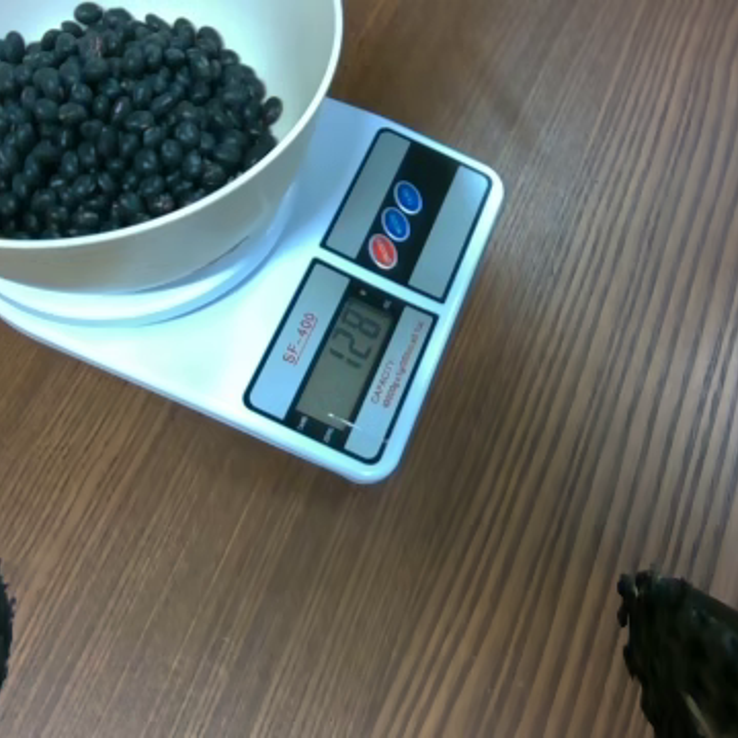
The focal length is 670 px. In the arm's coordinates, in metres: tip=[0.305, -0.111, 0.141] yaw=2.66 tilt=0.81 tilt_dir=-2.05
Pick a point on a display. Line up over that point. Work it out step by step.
Display: at (361, 329)
Going straight down, the gripper lands at: (331, 611)
Error right in the image ~ 0.011 m
Error up in the image ~ 0.105 m
Image right, in the arm's axes = (cos(yaw), sin(yaw)) = (cos(2.66), sin(2.66)) = (-0.886, 0.463)
Image up, in the arm's axes = (-sin(yaw), cos(yaw)) = (-0.463, -0.886)
Move = error right * image right + error up * image up = 0.011 * (-0.886, 0.463) + 0.105 * (-0.463, -0.886) = (-0.058, -0.088) m
New position = tip + move = (0.305, -0.111) + (-0.058, -0.088) = (0.247, -0.199) m
Distance to move = sqrt((-0.058)**2 + (-0.088)**2) = 0.105 m
Lined up before moving (within 0.02 m)? 0.105 >= 0.02, so no
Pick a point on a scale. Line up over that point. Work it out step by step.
Scale: at (294, 339)
Going straight down, the gripper lands at: (331, 611)
Error right in the image ~ -0.015 m
Error up in the image ~ 0.098 m
Image right, in the arm's axes = (cos(yaw), sin(yaw)) = (cos(2.66), sin(2.66)) = (-0.886, 0.463)
Image up, in the arm's axes = (-sin(yaw), cos(yaw)) = (-0.463, -0.886)
Move = error right * image right + error up * image up = -0.015 * (-0.886, 0.463) + 0.098 * (-0.463, -0.886) = (-0.032, -0.094) m
New position = tip + move = (0.305, -0.111) + (-0.032, -0.094) = (0.273, -0.205) m
Distance to move = sqrt((-0.032)**2 + (-0.094)**2) = 0.099 m
Lined up before moving (within 0.02 m)? 0.099 >= 0.02, so no
